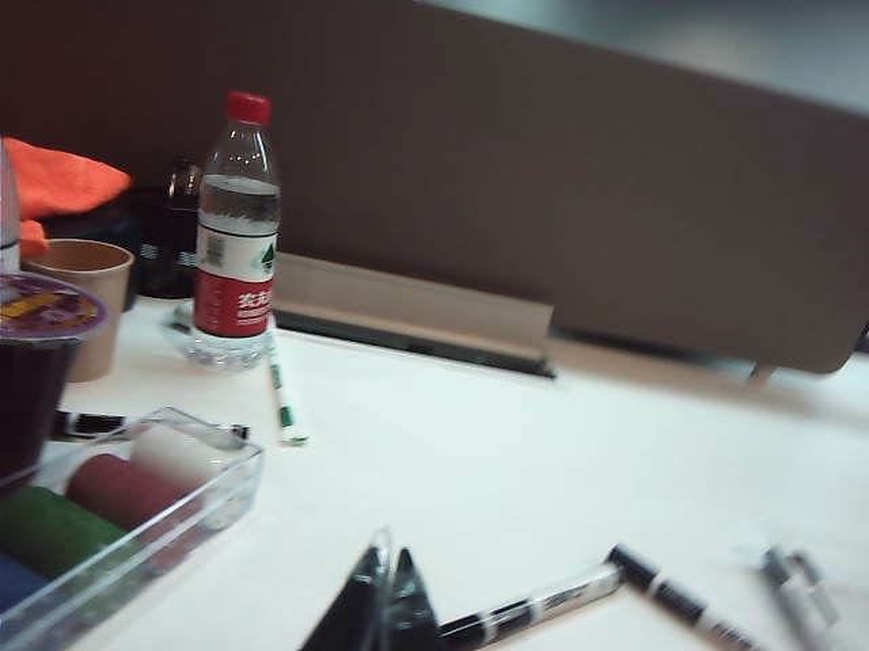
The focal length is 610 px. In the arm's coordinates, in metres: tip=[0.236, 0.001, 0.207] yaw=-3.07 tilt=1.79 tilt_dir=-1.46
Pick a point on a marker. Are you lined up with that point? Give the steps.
Marker: at (532, 608)
Spot straight below the gripper: below the picture
Gap right in the picture ≈ 0.088 m
Gap up in the picture ≈ 0.204 m
Picture right, in the arm's axes = (cos(yaw), sin(yaw)) = (cos(-3.07), sin(-3.07)) = (-0.997, -0.072)
Picture up, in the arm's axes = (-sin(yaw), cos(yaw)) = (0.072, -0.997)
Move = gap right · picture right + gap up · picture up = 0.088 · (-0.997, -0.072) + 0.204 · (0.072, -0.997) = (-0.073, -0.210) m
Target = tip + move = (0.236, 0.001) + (-0.073, -0.210) = (0.163, -0.209) m
Length of the move = √((-0.073)² + (-0.210)²) = 0.222 m
Lined up (within 0.02 m)? 0.222 ≥ 0.02, so no
